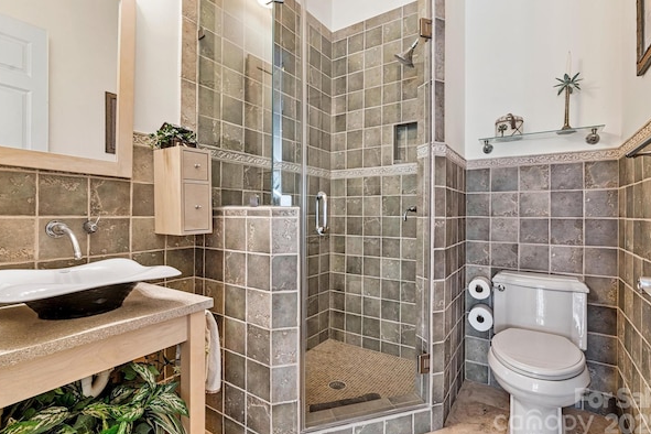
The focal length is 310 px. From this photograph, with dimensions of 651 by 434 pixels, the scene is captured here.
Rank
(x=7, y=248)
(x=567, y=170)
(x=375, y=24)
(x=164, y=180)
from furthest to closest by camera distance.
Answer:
(x=375, y=24)
(x=567, y=170)
(x=164, y=180)
(x=7, y=248)

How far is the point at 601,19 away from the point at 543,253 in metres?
1.41

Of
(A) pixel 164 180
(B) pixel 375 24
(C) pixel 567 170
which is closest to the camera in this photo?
(A) pixel 164 180

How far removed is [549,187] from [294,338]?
1.76m

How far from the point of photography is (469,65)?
2.13 metres

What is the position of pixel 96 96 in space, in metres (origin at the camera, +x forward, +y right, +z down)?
(1.40, -1.00, -0.52)

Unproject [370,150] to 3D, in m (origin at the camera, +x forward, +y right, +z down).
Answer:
(2.38, 0.35, -0.51)

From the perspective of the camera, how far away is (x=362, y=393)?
1763mm

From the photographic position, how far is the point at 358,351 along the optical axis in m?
2.32

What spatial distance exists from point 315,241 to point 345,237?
53cm

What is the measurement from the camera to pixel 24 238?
1213 mm

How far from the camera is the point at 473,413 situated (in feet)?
5.84

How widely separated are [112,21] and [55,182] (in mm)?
766

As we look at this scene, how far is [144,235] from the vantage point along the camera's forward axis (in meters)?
1.57

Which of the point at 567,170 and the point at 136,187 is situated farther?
the point at 567,170

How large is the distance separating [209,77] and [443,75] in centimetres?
136

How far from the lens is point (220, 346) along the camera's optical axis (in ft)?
5.15

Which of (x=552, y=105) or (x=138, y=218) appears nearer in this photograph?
(x=138, y=218)

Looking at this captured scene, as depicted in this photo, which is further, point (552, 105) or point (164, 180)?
point (552, 105)

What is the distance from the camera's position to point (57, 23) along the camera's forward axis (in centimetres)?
129

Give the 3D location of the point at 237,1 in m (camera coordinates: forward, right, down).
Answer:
(1.91, -0.53, -1.30)

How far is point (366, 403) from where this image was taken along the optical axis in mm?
1651

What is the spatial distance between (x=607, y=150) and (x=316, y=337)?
200cm
